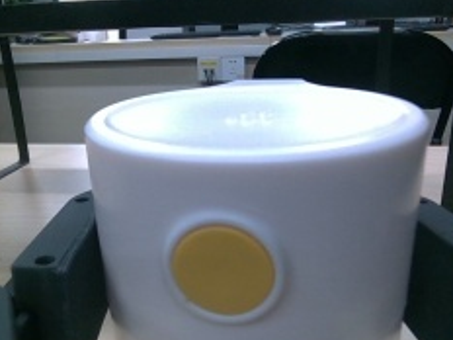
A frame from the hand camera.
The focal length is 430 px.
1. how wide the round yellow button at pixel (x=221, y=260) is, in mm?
Around 15 millimeters.
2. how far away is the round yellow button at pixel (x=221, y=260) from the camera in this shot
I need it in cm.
Around 6.2 centimeters.
